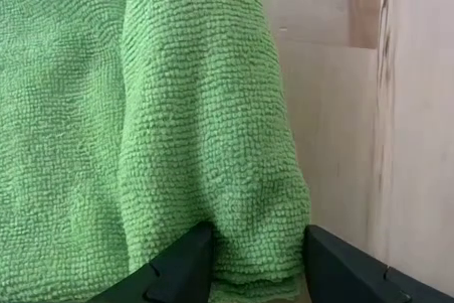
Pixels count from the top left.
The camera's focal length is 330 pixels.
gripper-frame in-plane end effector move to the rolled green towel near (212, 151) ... left: 1.6 cm and up: 3.2 cm
